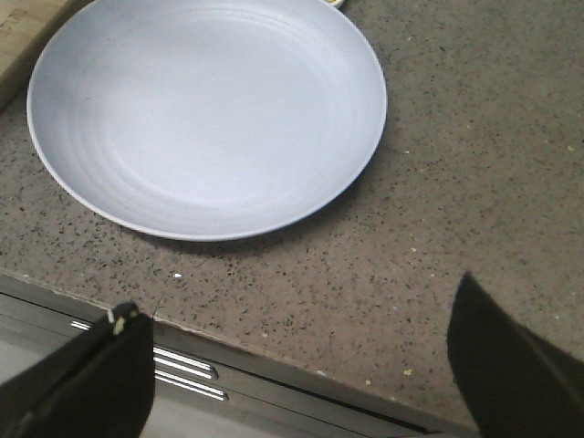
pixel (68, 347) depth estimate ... 9.1 centimeters
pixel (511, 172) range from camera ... 30.8 centimeters
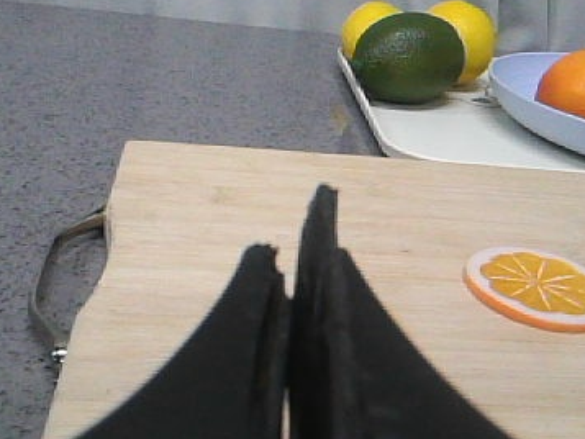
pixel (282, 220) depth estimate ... 35.0 centimeters
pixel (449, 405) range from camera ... 8.0 centimeters
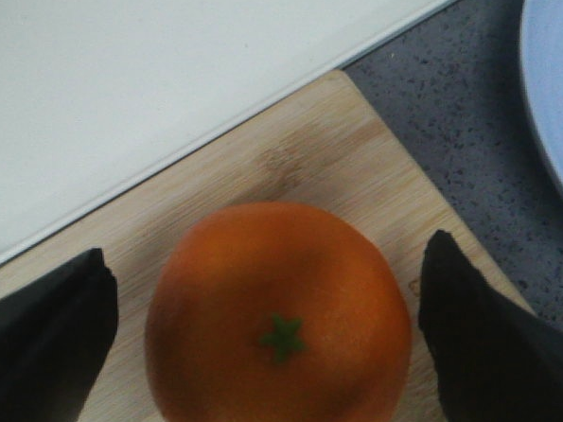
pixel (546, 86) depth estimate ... 18.3 centimeters
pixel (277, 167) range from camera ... 18.3 centimeters
